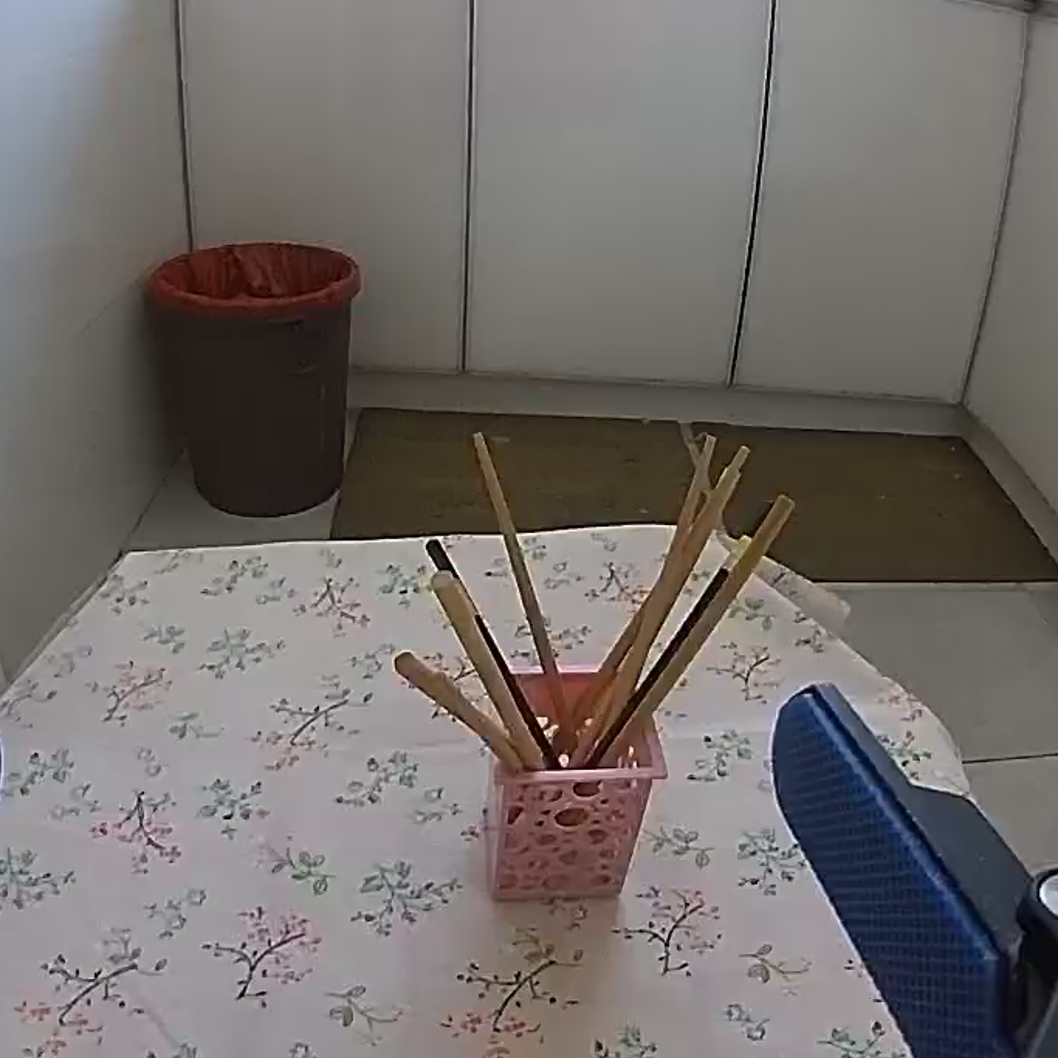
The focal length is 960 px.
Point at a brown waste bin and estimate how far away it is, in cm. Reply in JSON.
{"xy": [250, 321], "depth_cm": 108.5}
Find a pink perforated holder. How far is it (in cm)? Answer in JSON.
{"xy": [559, 831], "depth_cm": 41.6}
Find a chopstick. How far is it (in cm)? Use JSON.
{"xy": [550, 697], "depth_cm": 45.7}
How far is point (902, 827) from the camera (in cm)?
7.9
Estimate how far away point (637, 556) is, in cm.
68.3
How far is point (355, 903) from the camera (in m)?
0.441
